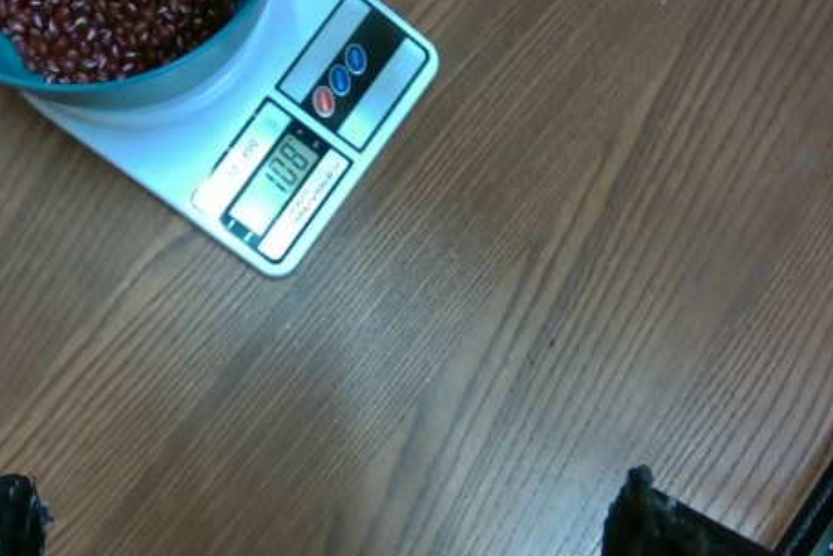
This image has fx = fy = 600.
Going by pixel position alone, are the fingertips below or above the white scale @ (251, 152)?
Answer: The fingertips appear below the white scale @ (251, 152) in the photo.
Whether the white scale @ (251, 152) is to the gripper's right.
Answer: No.
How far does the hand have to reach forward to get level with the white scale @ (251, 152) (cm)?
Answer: Around 23.2 centimeters to go.
